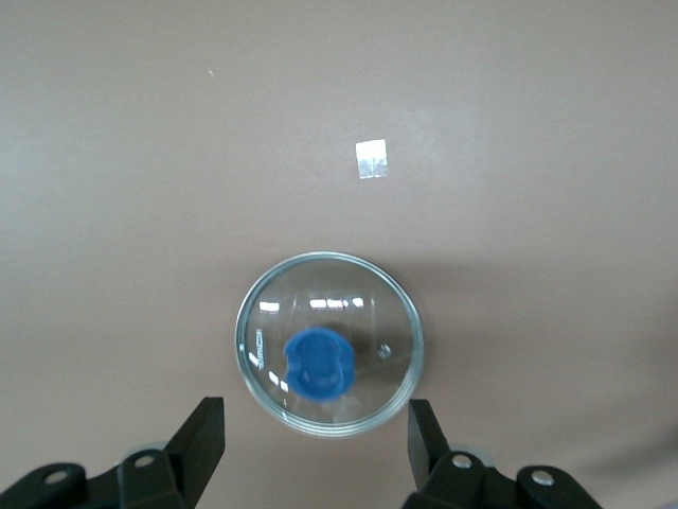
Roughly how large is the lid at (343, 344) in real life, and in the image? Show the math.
Actual span ≈ 17.1 cm
Edge pixels: (236, 344), (422, 344)
Span in the image = 422 - 236 = 186 px
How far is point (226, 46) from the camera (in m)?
0.35
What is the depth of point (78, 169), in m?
0.38
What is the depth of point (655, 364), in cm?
34.6
